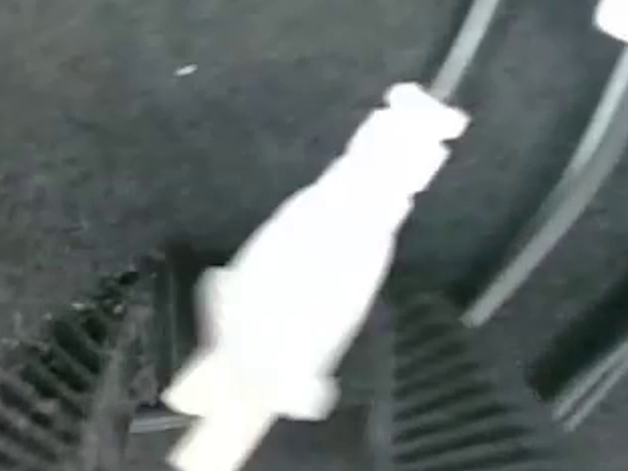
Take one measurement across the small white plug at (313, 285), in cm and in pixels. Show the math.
Actual size ≈ 1.8 cm
Edge pixels: (240, 250), (367, 311)
Size in pixels = sqrt((367 - 240)^2 + (311 - 250)^2) = 141 px
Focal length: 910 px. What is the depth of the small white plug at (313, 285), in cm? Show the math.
Depth = focal length * actual size / size in pixels = 910 * 1.8 / 141 = 11.6 cm
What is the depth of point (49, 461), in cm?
9.4
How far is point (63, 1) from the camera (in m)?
0.105
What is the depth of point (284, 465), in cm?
14.0
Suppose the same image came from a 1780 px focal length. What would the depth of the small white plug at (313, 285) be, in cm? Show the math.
Depth = focal length * actual size / size in pixels = 1780 * 1.8 / 141 = 22.7 cm
